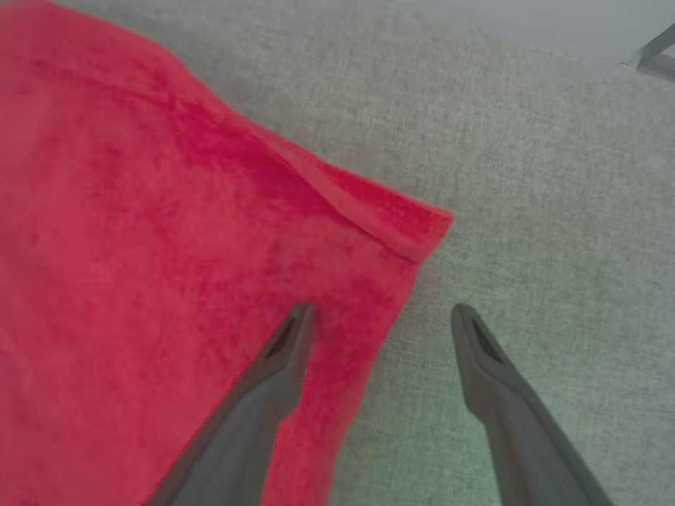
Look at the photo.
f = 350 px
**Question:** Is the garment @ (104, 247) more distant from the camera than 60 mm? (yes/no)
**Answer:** yes

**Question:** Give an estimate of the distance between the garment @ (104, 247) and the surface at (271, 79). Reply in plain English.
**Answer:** A string stretched from the garment @ (104, 247) to the surface at (271, 79) would measure 81 mm.

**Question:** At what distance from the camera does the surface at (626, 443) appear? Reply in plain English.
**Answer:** The surface at (626, 443) is at a depth of 121 mm.

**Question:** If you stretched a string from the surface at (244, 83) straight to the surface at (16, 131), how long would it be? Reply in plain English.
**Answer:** Going straight from the surface at (244, 83) to the surface at (16, 131) covers 79 mm.

